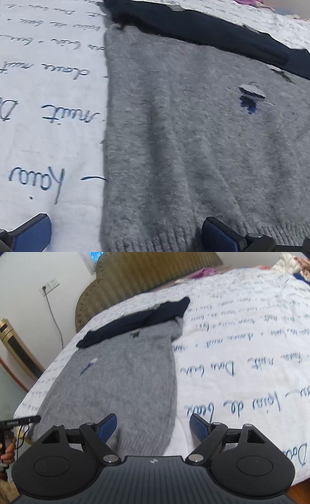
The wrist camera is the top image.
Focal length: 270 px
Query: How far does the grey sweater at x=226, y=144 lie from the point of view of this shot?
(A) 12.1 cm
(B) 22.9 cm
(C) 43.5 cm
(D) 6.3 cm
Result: (B) 22.9 cm
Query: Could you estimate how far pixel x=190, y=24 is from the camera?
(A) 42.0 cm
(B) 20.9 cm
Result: (A) 42.0 cm
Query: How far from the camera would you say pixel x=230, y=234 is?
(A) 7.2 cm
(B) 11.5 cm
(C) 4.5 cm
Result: (B) 11.5 cm
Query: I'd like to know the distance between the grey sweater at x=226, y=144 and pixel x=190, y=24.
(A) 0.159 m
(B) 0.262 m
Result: (B) 0.262 m
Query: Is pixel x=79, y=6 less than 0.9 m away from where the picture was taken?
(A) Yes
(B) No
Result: (A) Yes
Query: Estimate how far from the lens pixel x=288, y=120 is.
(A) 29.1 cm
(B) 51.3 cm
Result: (A) 29.1 cm
